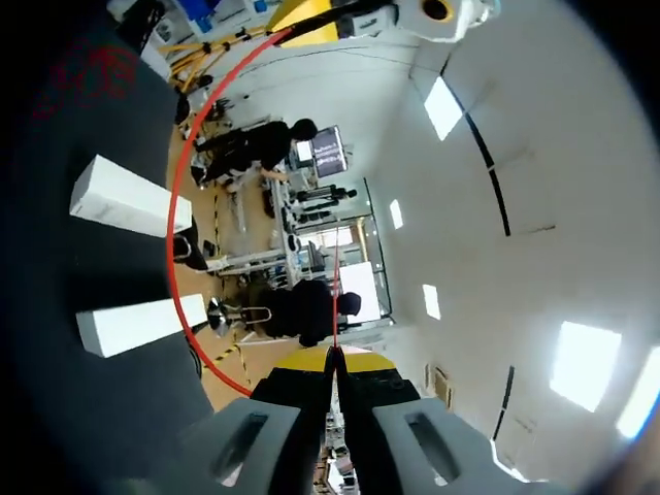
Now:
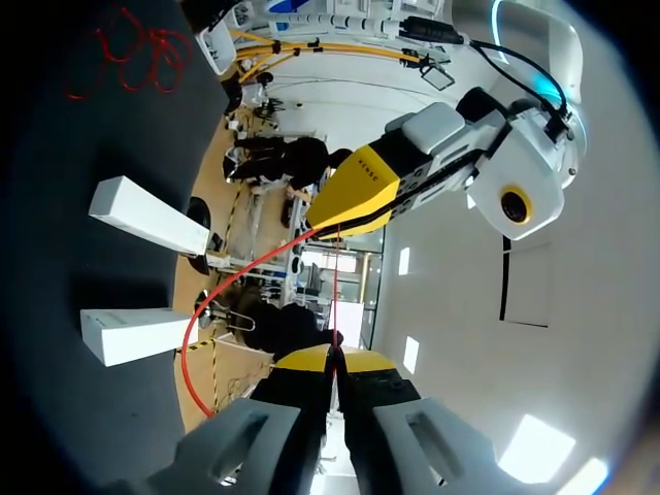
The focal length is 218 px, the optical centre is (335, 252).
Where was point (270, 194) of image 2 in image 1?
[246, 188]
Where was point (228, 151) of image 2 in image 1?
[192, 160]
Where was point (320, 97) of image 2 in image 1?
[263, 83]
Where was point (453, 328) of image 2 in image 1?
[463, 260]
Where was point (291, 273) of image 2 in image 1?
[290, 252]
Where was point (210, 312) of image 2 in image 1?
[225, 318]
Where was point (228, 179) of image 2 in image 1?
[201, 186]
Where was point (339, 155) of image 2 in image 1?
[300, 126]
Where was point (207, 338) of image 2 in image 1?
[231, 345]
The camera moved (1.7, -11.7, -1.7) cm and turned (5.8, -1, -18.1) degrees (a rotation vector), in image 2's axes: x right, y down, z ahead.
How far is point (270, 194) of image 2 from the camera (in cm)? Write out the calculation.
Match in image 1: (246, 188)
Lens distortion: too large to triangulate
Estimated depth: about 319.4 cm
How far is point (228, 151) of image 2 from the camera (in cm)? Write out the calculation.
Match in image 1: (192, 160)
Lens distortion: too large to triangulate
Estimated depth: about 174.7 cm
